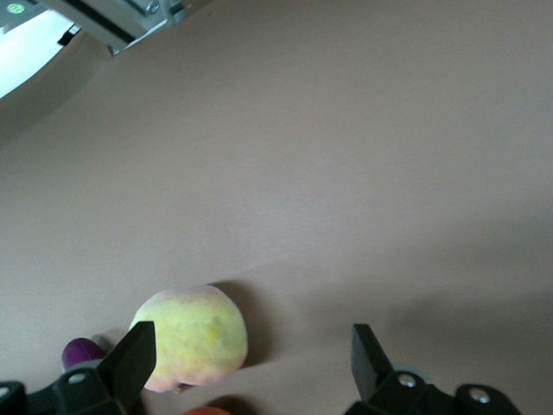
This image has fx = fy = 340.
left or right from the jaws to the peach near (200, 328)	left
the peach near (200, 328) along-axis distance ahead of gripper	0.051 m
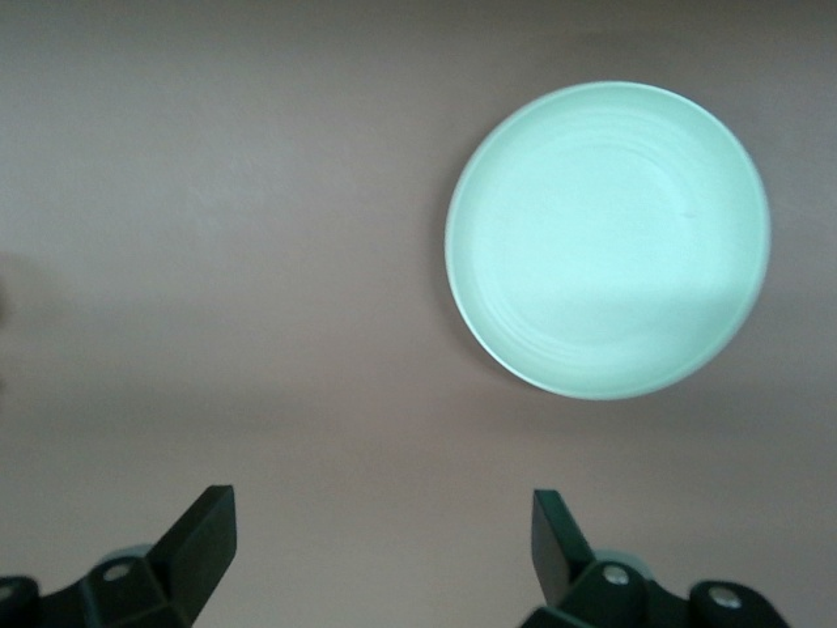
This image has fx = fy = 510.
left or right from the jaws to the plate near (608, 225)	right
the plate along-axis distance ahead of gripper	0.229 m
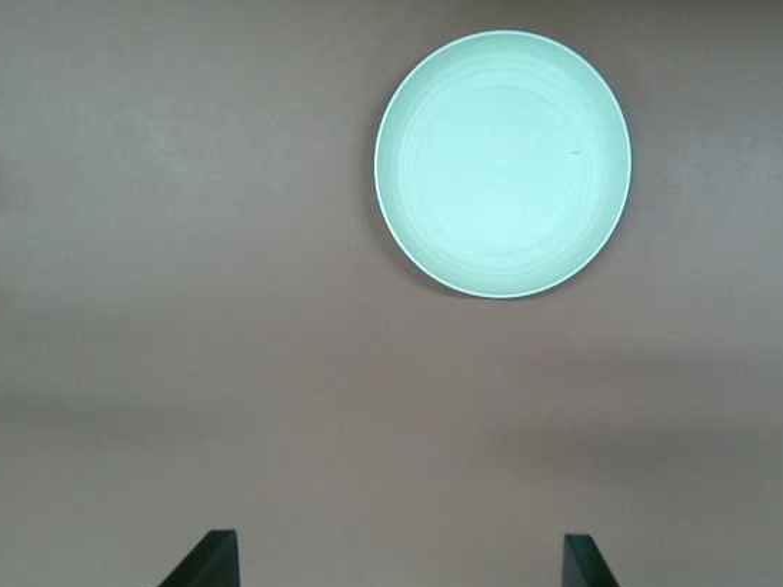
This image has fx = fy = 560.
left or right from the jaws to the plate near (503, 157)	right
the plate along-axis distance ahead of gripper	0.361 m
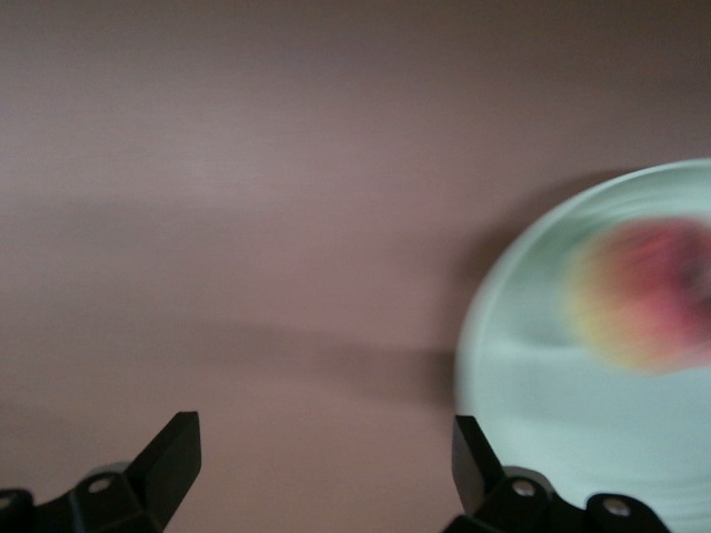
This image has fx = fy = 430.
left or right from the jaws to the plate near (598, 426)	right
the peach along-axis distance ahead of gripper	0.077 m
